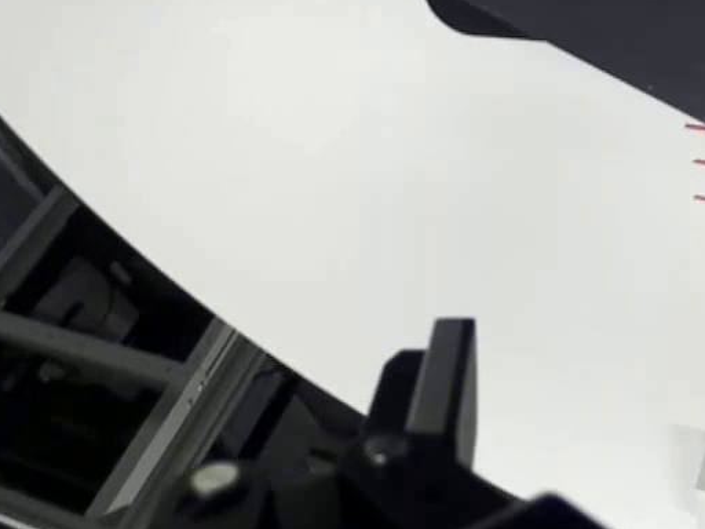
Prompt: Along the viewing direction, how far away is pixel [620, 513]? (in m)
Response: I'd estimate 0.926 m.

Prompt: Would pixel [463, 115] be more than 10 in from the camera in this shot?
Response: Yes.

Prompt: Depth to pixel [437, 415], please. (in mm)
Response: Approximately 126 mm.

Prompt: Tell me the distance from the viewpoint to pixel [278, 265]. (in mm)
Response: That's 784 mm.

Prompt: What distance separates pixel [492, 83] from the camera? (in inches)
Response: The depth is 18.6 in.

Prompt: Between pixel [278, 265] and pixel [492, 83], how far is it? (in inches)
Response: Somewhere around 13.7 in.

